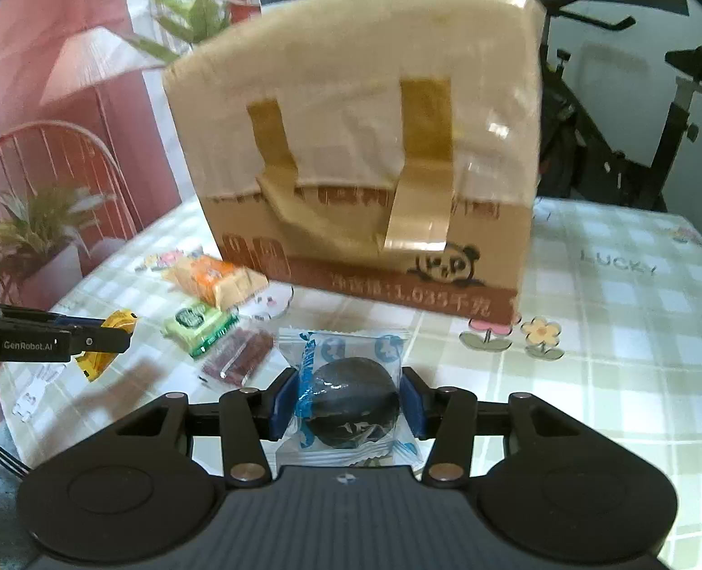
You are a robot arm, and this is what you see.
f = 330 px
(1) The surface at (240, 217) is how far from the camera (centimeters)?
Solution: 27.8 cm
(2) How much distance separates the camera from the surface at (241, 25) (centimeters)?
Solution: 16.5 cm
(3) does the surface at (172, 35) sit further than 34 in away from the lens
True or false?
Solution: false
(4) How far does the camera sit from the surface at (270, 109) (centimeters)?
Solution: 19.6 cm
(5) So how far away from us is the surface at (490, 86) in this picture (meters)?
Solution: 0.135 m
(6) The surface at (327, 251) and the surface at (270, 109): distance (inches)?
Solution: 4.5 in
